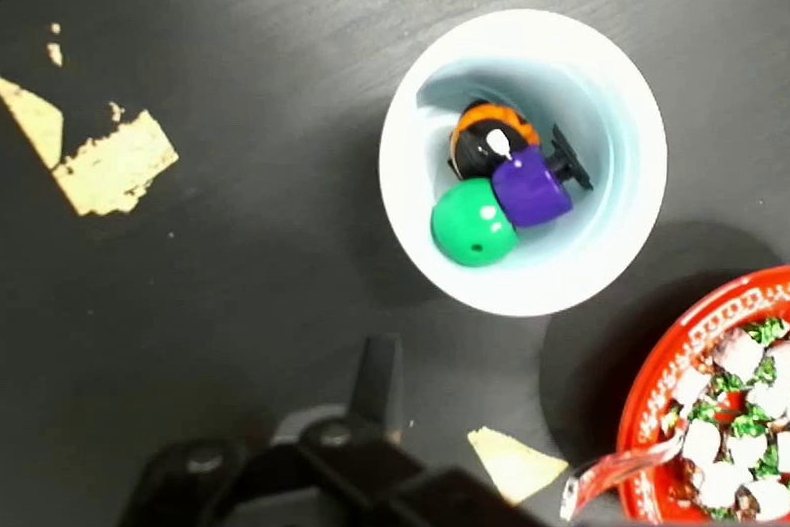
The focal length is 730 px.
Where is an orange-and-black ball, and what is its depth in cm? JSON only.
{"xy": [482, 148], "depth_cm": 28.0}
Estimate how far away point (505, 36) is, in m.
0.247
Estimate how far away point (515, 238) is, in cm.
28.4
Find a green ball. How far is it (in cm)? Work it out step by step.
Location: (472, 221)
Edge pixels: (449, 189), (491, 265)
Size in the image = √((491 − 449)² + (265 − 189)²) = 87 px
Real size ≈ 3.3 cm
Depth = focal length × real size / size in the image = 730 × 3.3 / 87 = 27.7 cm
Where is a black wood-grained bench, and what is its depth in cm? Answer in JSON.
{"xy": [294, 38], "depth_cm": 32.5}
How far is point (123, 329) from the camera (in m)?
0.332
